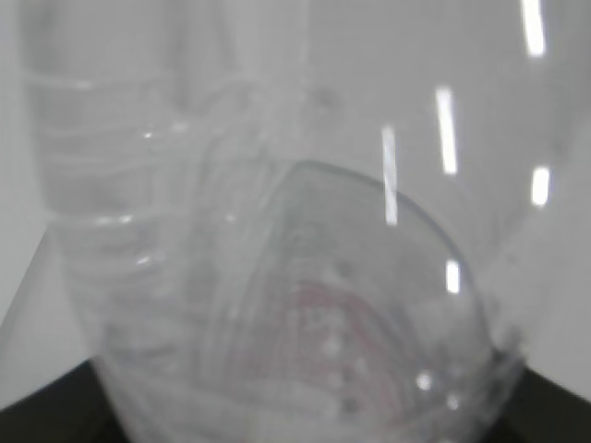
Which one is closer up, the spot at pixel (558, 341) or the spot at pixel (32, 347)? The spot at pixel (558, 341).
Less than 31 centimeters between the lens and the spot at pixel (51, 122)? No.
What's the distance to the spot at pixel (19, 268) from the camera position (centimeters)? 46.9 centimeters.
Distance from camera to the spot at pixel (578, 166): does it exceed 90 centimeters? No.
Please estimate how far the spot at pixel (558, 341) lies from the spot at pixel (54, 106). Answer in centimeters. 46.4 centimeters.
